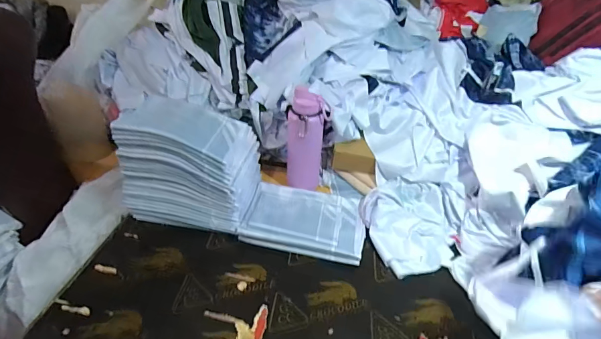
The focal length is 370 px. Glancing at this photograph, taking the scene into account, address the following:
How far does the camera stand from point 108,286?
0.763m

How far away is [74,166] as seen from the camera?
3.867 ft

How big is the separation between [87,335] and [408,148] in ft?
2.659

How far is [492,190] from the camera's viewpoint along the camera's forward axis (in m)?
0.837

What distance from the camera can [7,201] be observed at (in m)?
1.086

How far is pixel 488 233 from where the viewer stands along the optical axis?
0.877 m

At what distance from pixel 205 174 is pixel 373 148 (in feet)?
1.434

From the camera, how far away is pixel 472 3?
1170 millimetres

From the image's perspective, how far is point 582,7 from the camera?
940 millimetres

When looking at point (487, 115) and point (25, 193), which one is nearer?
point (487, 115)

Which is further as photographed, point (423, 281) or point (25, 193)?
point (25, 193)

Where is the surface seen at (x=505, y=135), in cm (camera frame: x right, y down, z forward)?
(47.8, -7.9, 86.9)

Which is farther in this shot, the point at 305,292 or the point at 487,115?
the point at 487,115

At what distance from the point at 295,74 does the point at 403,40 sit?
12.85 inches

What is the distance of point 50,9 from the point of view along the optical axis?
1.577 metres

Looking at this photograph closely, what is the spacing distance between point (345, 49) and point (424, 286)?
633mm

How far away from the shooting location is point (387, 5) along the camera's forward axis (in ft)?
3.305

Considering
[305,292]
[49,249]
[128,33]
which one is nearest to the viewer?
[305,292]

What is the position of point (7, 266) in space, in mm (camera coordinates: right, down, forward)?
(-667, 220, 849)

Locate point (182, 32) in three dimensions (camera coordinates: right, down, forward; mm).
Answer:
(-351, -407, 1110)

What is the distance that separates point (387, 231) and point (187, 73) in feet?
2.347

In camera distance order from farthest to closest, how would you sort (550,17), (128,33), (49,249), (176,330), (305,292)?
(128,33) > (550,17) > (49,249) > (305,292) > (176,330)

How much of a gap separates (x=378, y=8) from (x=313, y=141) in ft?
1.322
